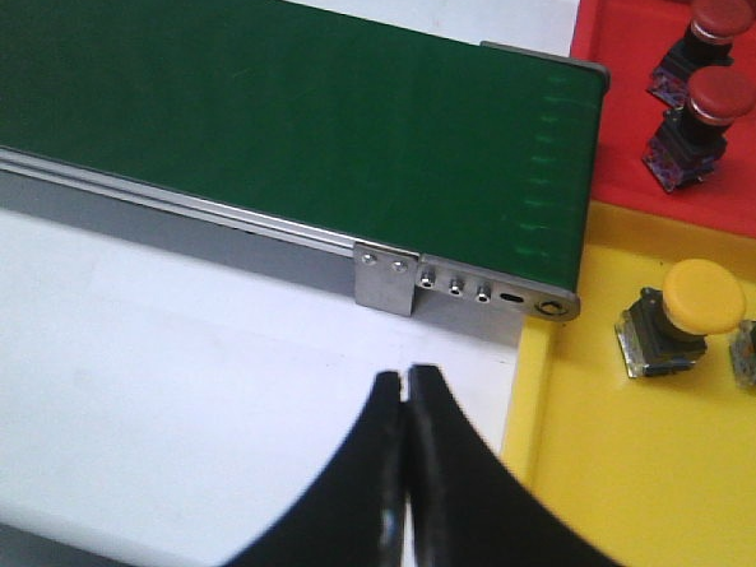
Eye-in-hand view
[request] pointing at the yellow tray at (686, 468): required horizontal and vertical move
(Unit: inches) Answer in a sentence.
[reply] Before approaching the yellow tray, the arm must first move 5.5 in to the right and 5.8 in down.
[request] Before approaching the red button at (720, 12), how far must I move horizontally and vertically to be lined up (inches)? Answer in a sentence.
[reply] The end effector points straight at the red button at (720, 12) after shifting 7.4 in to the right and 2.7 in up.
[request] How far away does the yellow button at (704, 298) sit from the point where this was shot (inches)? Tell me briefly.
[reply] The depth of the yellow button at (704, 298) is 11.3 in.
[request] Horizontal alignment with the yellow button at (704, 298) requires moving which way, left or right? Answer in a sentence.
[reply] Aligning the TCP with the yellow button at (704, 298) requires a shift to the right.
